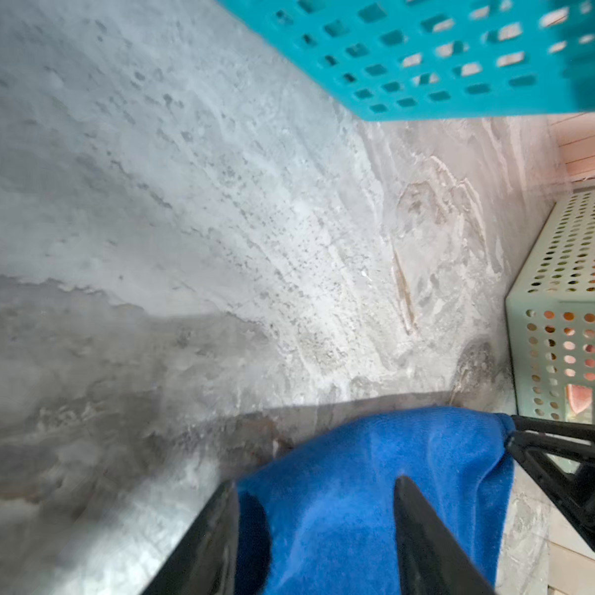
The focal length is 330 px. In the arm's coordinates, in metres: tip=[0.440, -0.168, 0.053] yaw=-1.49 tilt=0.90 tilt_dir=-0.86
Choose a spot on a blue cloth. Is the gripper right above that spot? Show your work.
Blue cloth: at (323, 494)
Spot straight below the gripper: (237, 458)
Gap right in the image ≈ 0.026 m
Gap up in the image ≈ -0.015 m
Image right, in the arm's axes = (cos(yaw), sin(yaw)) = (cos(-1.49), sin(-1.49)) = (0.081, -0.997)
Image up, in the arm's axes = (-sin(yaw), cos(yaw)) = (0.997, 0.081)
Move = gap right * image right + gap up * image up = 0.026 * (0.081, -0.997) + (-0.015) * (0.997, 0.081) = (-0.013, -0.027) m
Goal = tip + move = (0.440, -0.168) + (-0.013, -0.027) = (0.427, -0.195) m
Length of the move = sqrt((-0.013)^2 + (-0.027)^2) = 0.030 m
Lined up (within 0.02 m)? 0.030 >= 0.02, so no
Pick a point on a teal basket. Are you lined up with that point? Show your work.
Teal basket: at (419, 58)
Spot straight below the gripper: (237, 458)
Gap right in the image ≈ 0.031 m
Gap up in the image ≈ 0.124 m
Image right, in the arm's axes = (cos(yaw), sin(yaw)) = (cos(-1.49), sin(-1.49)) = (0.081, -0.997)
Image up, in the arm's axes = (-sin(yaw), cos(yaw)) = (0.997, 0.081)
Move = gap right * image right + gap up * image up = 0.031 * (0.081, -0.997) + 0.124 * (0.997, 0.081) = (0.126, -0.021) m
Goal = tip + move = (0.440, -0.168) + (0.126, -0.021) = (0.566, -0.189) m
Length of the move = sqrt(0.126^2 + (-0.021)^2) = 0.128 m
Lined up (within 0.02 m)? 0.128 >= 0.02, so no
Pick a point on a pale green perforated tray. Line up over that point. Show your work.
Pale green perforated tray: at (564, 343)
Spot straight below the gripper: (237, 458)
Gap right in the image ≈ 0.325 m
Gap up in the image ≈ 0.019 m
Image right, in the arm's axes = (cos(yaw), sin(yaw)) = (cos(-1.49), sin(-1.49)) = (0.081, -0.997)
Image up, in the arm's axes = (-sin(yaw), cos(yaw)) = (0.997, 0.081)
Move = gap right * image right + gap up * image up = 0.325 * (0.081, -0.997) + 0.019 * (0.997, 0.081) = (0.045, -0.322) m
Goal = tip + move = (0.440, -0.168) + (0.045, -0.322) = (0.485, -0.490) m
Length of the move = sqrt(0.045^2 + (-0.322)^2) = 0.325 m
Lined up already (within 0.02 m)? 0.325 >= 0.02, so no
